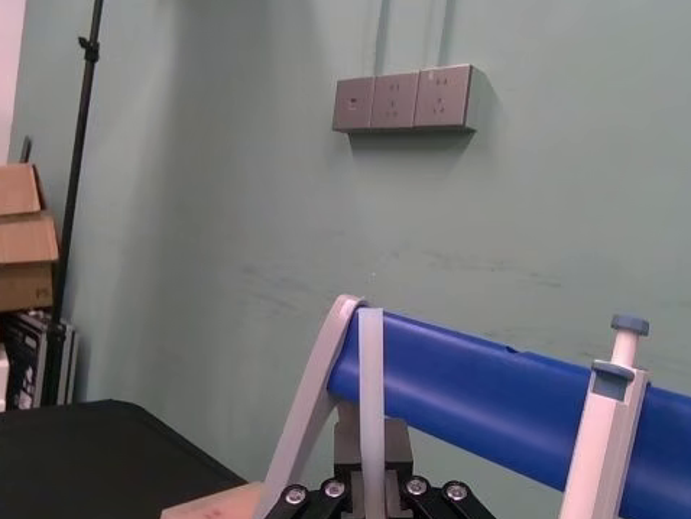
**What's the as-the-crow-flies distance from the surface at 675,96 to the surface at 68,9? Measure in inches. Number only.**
83.1

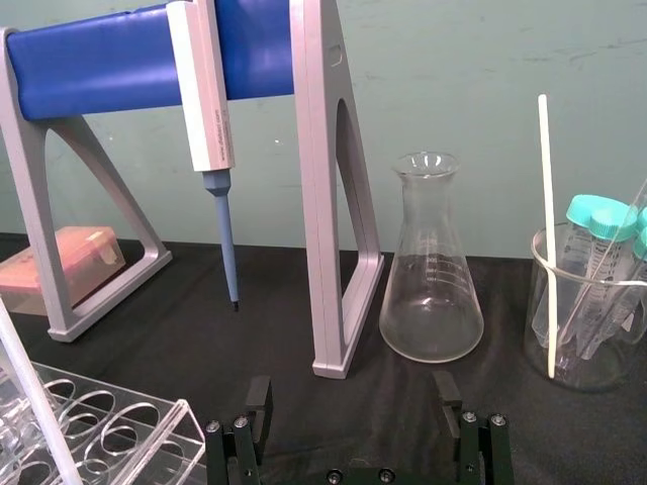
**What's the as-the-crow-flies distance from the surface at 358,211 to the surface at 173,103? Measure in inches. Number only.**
7.5

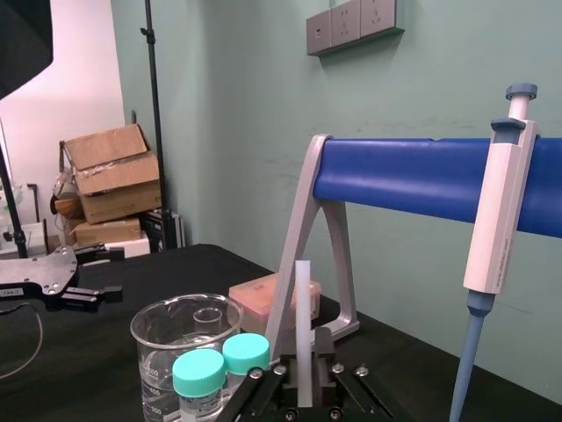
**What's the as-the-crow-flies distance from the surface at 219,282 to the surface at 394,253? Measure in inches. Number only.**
15.8

